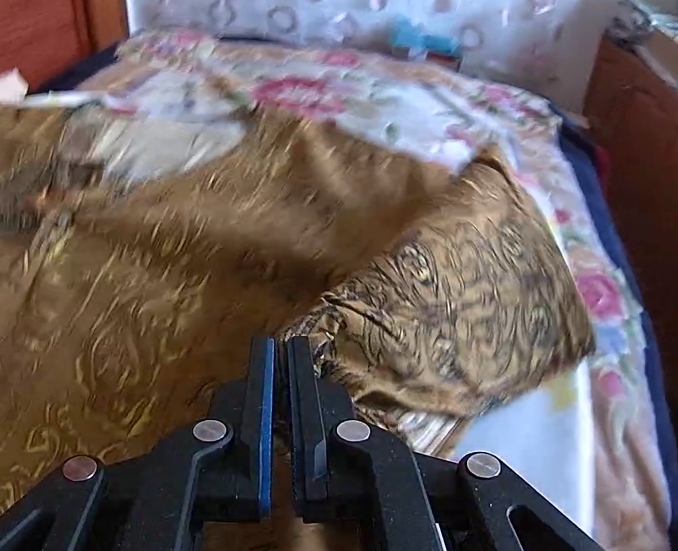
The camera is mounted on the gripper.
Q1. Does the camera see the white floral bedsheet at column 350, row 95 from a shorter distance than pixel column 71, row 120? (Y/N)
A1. N

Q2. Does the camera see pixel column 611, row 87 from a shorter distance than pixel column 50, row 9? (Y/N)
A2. N

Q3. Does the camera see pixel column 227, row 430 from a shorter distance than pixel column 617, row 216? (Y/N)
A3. Y

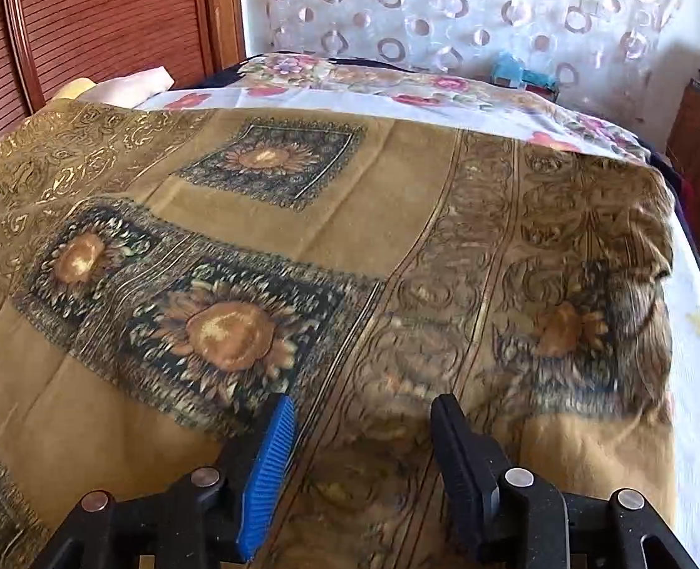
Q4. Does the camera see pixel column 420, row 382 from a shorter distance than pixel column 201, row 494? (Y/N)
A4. N

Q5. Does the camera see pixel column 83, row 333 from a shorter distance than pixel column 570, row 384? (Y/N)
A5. N

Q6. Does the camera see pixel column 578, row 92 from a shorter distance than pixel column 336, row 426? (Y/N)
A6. N

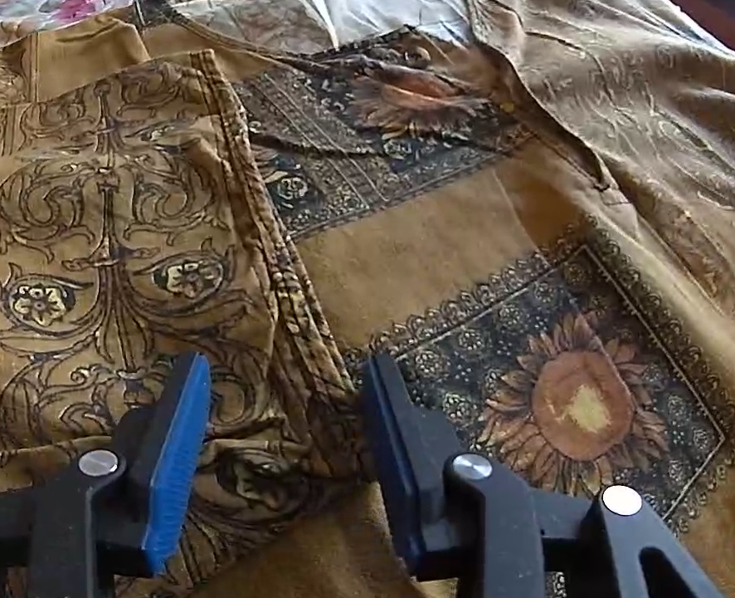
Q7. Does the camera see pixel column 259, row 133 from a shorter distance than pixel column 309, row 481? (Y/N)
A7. N

